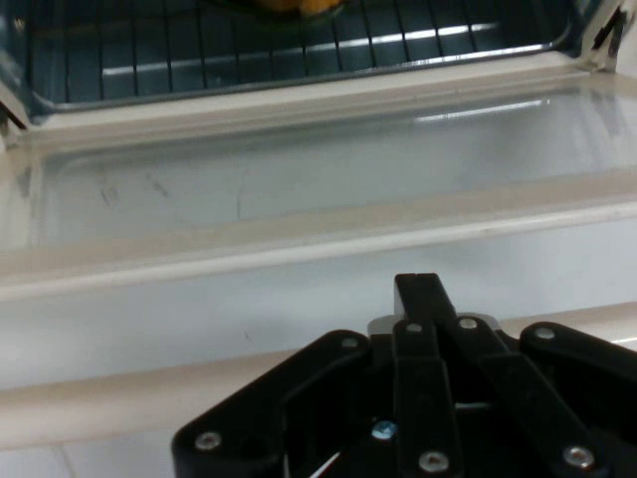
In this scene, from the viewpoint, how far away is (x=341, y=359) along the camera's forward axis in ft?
0.44

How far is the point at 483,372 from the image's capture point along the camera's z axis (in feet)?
0.39

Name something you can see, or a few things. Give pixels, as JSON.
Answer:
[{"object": "handle bar", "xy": [179, 386]}]

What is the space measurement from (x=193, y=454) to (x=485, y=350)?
0.222ft

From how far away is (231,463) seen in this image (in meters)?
0.10

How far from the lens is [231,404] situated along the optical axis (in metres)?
0.12

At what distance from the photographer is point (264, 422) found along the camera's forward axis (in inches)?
4.44

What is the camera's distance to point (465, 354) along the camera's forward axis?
5.26 inches

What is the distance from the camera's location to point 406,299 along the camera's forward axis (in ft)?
0.56

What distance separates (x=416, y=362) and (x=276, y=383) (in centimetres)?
2.9

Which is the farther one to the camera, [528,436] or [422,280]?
[422,280]

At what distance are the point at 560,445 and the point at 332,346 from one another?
0.186ft

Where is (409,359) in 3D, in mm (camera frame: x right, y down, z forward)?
(19, 26, 127)

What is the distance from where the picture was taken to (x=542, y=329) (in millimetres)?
144

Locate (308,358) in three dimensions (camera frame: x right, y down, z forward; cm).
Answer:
(-0.2, 2.7, 13.5)

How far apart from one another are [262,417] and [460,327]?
5.8cm
